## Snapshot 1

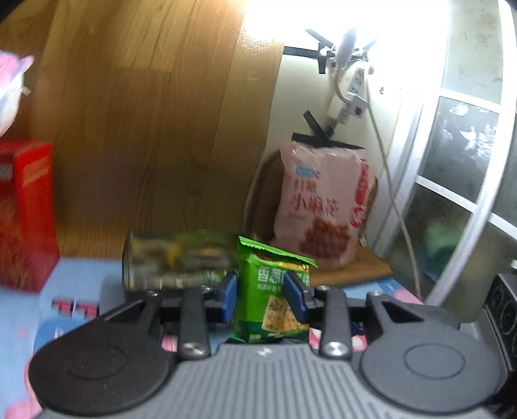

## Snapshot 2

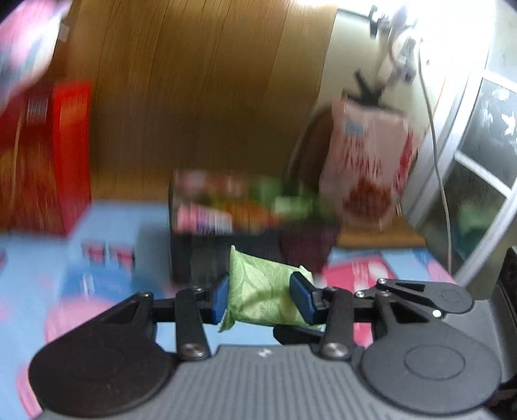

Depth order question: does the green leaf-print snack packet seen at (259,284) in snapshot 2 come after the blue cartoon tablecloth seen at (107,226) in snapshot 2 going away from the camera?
no

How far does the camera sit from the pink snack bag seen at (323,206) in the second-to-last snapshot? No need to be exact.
It's about 17 inches away.

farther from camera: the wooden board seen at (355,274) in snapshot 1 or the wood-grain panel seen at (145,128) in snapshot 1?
The wooden board is the more distant one.

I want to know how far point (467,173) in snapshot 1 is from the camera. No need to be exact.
Its depth is about 17 inches.

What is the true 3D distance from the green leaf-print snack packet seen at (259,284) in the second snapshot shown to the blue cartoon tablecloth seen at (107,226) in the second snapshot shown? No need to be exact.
About 11 inches.

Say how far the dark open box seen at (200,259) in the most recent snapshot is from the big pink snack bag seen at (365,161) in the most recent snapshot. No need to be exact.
It's about 13 inches.

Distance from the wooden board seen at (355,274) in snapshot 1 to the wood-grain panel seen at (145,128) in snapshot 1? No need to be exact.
About 19 inches apart.

